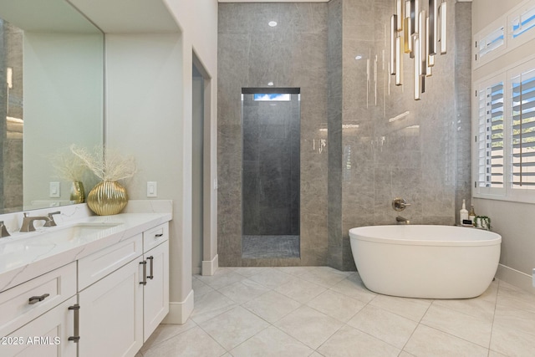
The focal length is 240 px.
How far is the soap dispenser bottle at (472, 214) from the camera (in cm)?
298.6
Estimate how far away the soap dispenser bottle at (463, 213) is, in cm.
302.3
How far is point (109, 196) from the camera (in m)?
1.842
